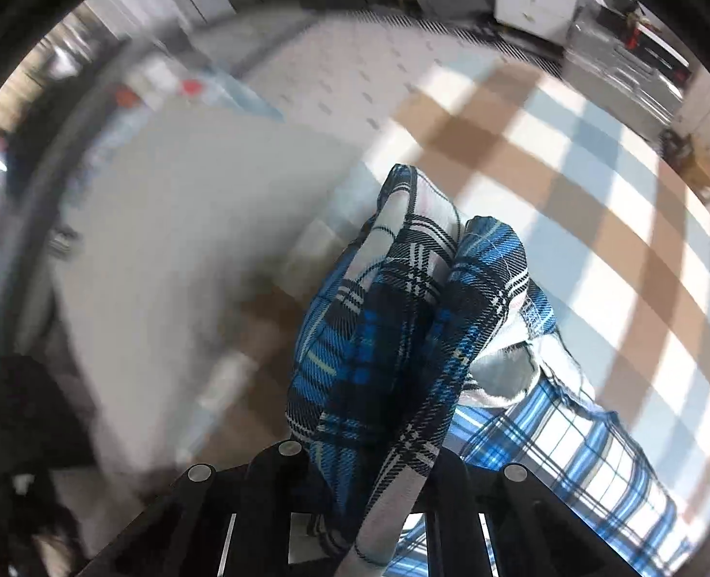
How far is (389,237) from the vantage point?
0.083 metres

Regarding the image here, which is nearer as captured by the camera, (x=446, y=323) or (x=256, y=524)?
(x=256, y=524)

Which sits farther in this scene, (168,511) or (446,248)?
(446,248)

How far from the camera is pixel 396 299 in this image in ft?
0.245

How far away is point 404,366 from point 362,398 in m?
0.013

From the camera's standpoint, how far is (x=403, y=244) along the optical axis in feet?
0.263

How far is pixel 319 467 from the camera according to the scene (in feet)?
0.228

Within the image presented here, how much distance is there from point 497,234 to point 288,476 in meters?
0.089

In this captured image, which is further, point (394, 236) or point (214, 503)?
point (394, 236)

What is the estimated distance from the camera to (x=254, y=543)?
41 millimetres

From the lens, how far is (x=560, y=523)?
0.126 ft

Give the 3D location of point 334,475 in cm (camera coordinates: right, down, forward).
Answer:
(-0.5, 4.8, 6.7)

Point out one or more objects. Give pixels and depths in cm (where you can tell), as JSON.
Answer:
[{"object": "pale grey board", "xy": [180, 248]}, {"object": "plaid shirt", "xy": [398, 315], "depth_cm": 7.4}]

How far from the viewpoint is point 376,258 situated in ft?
0.271

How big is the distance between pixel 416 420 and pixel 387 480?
0.017 m

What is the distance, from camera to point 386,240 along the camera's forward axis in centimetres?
8.3

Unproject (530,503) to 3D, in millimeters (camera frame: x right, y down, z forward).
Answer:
(41, 49, 48)
